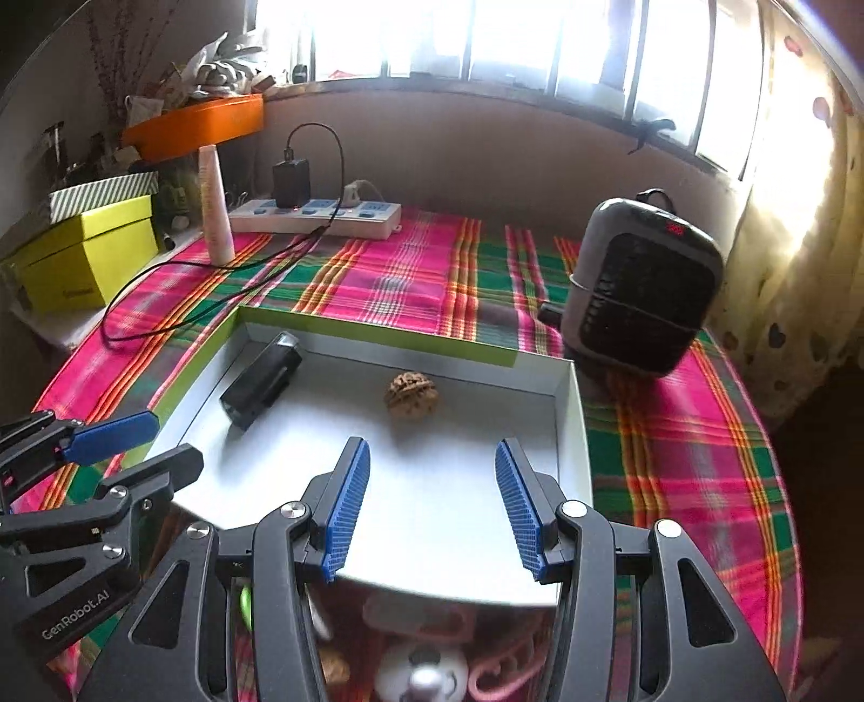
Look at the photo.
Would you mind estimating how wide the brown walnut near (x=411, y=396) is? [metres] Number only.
0.029

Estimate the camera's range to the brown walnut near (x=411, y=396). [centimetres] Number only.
18.9

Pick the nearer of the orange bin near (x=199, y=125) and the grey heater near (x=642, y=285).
grey heater

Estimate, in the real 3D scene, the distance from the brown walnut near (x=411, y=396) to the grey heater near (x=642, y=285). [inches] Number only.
6.9

